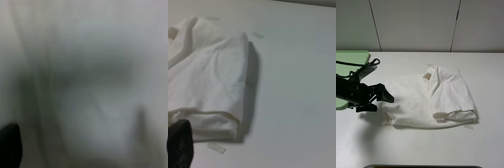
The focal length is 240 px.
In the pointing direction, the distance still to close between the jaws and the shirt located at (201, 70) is 0.266 m.
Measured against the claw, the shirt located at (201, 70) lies left.
